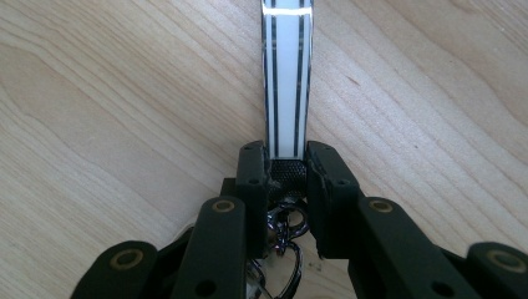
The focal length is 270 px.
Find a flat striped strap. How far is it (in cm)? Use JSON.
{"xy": [287, 75], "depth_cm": 7.9}
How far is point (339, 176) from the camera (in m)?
0.07
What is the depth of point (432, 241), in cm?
11.2
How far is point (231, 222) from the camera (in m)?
0.06
